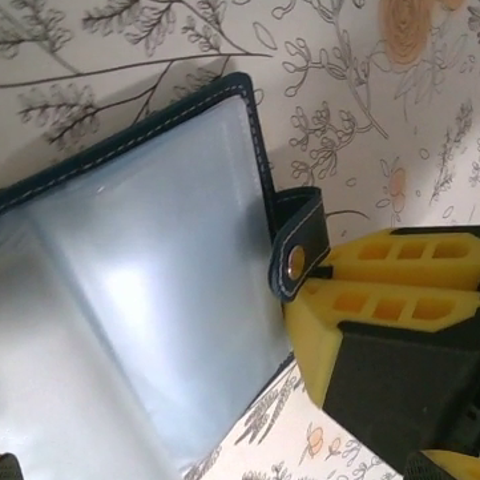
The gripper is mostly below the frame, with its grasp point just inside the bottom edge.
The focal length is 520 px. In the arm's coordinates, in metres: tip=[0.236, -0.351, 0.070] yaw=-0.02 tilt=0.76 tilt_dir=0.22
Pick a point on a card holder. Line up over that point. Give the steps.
Card holder: pixel (84, 326)
Spot straight below the gripper: (89, 395)
Error right in the picture ≈ 0.001 m
Error up in the picture ≈ 0.018 m
Picture right, in the arm's axes = (cos(yaw), sin(yaw)) = (cos(-0.02), sin(-0.02)) = (1.000, -0.020)
Picture up, in the arm's axes = (-sin(yaw), cos(yaw)) = (0.020, 1.000)
Move = error right · picture right + error up · picture up = 0.001 · (1.000, -0.020) + 0.018 · (0.020, 1.000) = (0.001, 0.018) m
Goal = tip + move = (0.236, -0.351) + (0.001, 0.018) = (0.237, -0.333) m
Length of the move = √(0.001² + 0.018²) = 0.018 m
Lined up already (within 0.02 m)? 0.018 < 0.02, so yes
